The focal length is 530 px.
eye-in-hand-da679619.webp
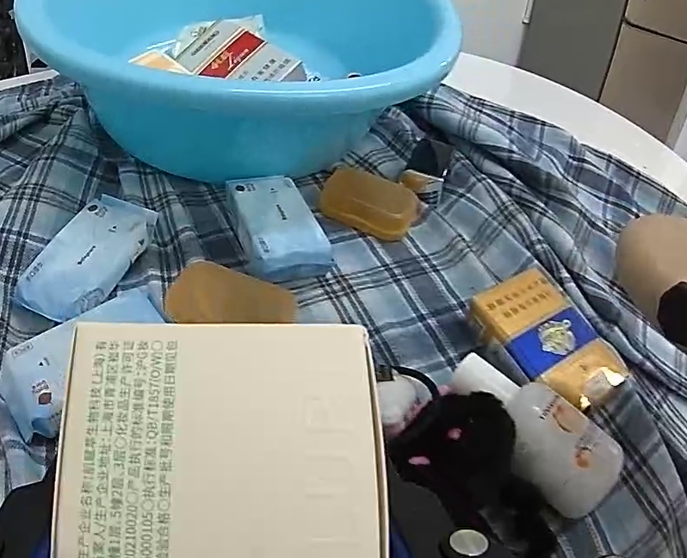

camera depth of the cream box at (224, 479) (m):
0.081
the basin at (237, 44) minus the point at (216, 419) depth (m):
0.272
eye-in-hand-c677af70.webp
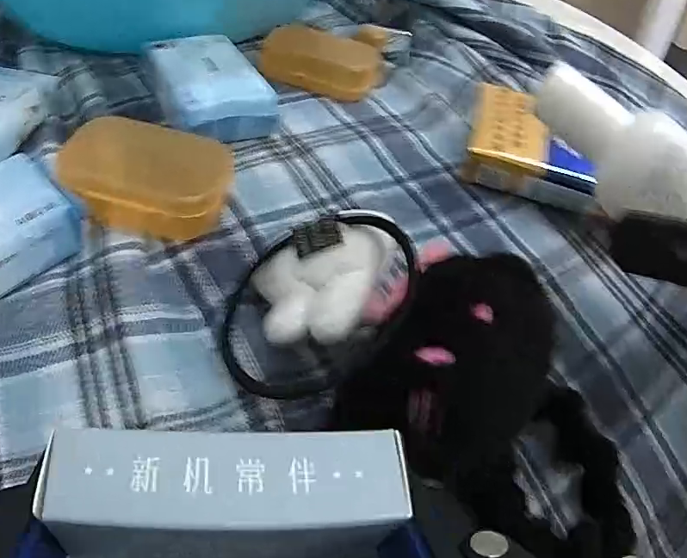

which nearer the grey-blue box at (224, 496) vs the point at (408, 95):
grey-blue box at (224, 496)
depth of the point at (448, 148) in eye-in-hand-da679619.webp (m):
0.365
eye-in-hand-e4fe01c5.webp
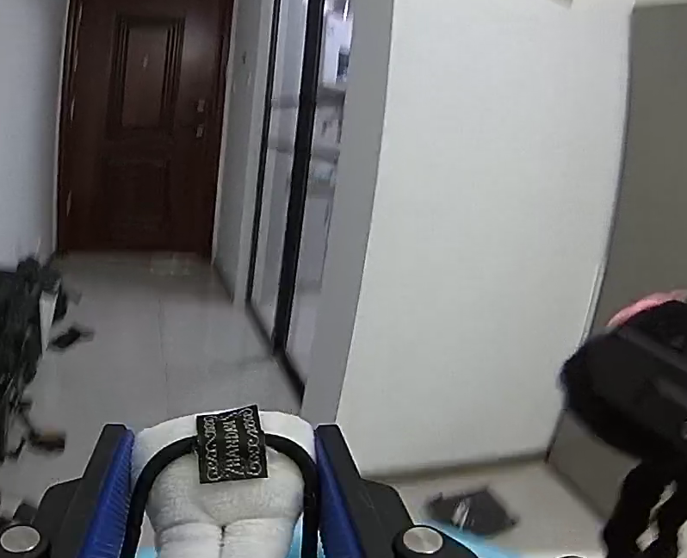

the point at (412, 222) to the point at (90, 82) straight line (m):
2.987
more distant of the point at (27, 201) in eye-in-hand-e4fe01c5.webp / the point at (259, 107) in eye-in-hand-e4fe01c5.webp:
point at (259, 107) in eye-in-hand-e4fe01c5.webp
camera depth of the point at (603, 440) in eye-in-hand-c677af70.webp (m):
0.143
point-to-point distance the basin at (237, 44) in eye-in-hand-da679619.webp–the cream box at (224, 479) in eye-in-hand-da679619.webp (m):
0.350
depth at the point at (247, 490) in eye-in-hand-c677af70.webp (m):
0.081
